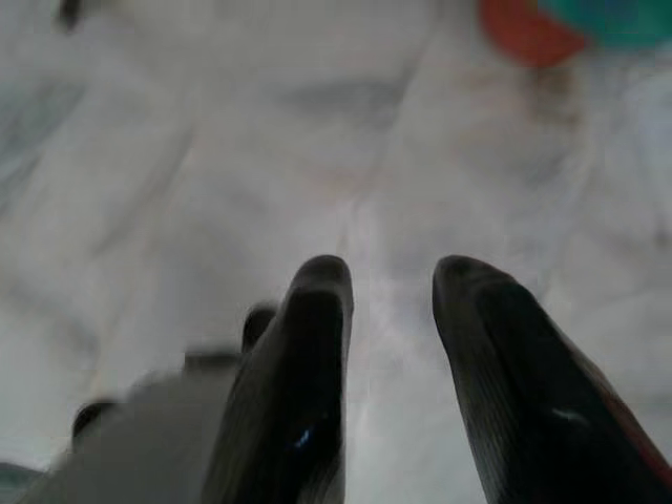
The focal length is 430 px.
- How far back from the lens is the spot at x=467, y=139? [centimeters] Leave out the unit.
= 74.5
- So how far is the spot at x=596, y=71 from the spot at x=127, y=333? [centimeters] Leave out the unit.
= 97.5
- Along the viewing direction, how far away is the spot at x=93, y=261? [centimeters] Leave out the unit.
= 62.7
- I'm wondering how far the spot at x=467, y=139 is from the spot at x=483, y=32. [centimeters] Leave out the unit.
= 24.5
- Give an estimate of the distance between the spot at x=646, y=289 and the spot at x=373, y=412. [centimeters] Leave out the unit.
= 54.7
